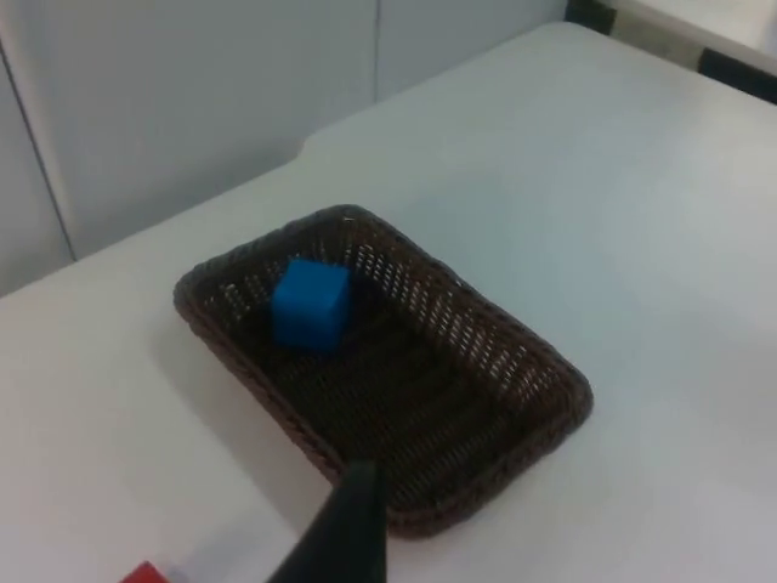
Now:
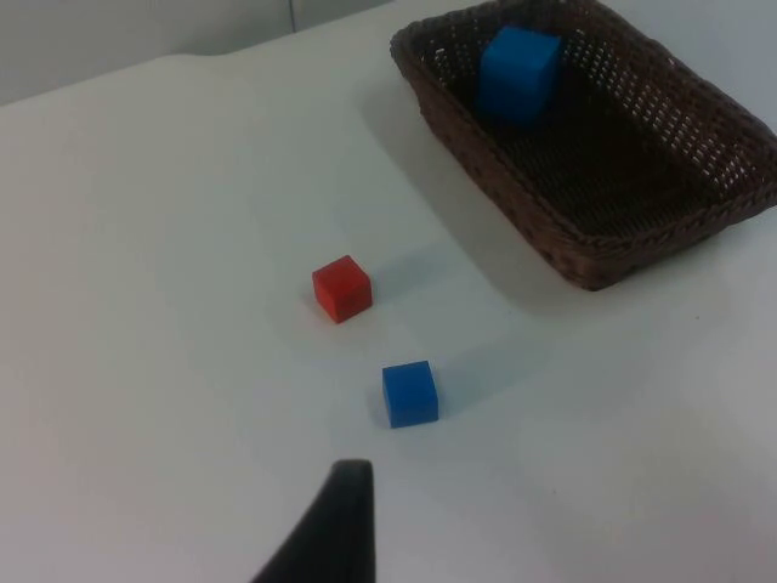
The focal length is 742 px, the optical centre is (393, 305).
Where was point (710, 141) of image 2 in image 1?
[503, 358]
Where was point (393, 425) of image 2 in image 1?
out of view
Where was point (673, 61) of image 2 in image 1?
[459, 282]
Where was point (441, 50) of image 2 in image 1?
[231, 286]
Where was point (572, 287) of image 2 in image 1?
[395, 541]
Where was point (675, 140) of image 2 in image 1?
[472, 355]
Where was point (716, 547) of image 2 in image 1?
out of view
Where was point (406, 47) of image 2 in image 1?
[189, 297]
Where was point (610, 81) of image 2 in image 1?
[403, 295]
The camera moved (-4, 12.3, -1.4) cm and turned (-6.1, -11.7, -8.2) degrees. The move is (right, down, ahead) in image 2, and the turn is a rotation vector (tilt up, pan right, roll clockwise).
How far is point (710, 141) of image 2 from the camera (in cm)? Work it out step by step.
Match in image 1: (503, 358)
Lens distortion: small
Corrected for the turn = (503, 358) rotated by (6.1, 11.7, 8.2) degrees = (660, 307)
Disparity in y = 307 - 141 = 166 px
Pixels from centre = 307 - 305 = 2 px
Depth = (focal length × move down - pixels from centre × move ahead) / disparity = (742 × 12.3 - 2 × (-1.4)) / 166 = (9126.6 - (-2.8)) / 166 = 9129.4 / 166 = 55.0 cm
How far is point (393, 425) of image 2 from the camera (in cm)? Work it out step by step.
Match in image 1: out of view, so can't triangulate
Depth by eye ≈ 44.6 cm
